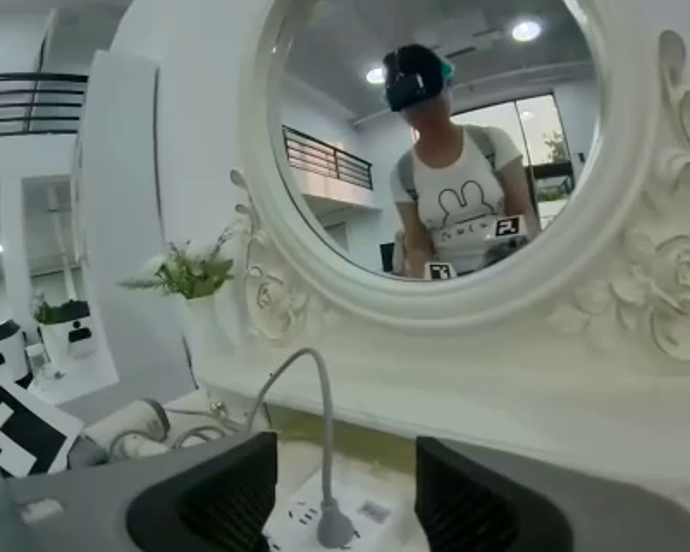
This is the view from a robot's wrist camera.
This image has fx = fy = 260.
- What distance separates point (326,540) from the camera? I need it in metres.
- 0.130 metres
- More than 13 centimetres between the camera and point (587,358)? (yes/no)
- yes
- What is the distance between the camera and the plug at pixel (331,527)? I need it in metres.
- 0.135 metres
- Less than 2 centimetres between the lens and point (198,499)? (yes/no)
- no
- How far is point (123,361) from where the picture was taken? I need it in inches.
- 25.0 inches
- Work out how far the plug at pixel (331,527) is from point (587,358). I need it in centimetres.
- 27.0 centimetres
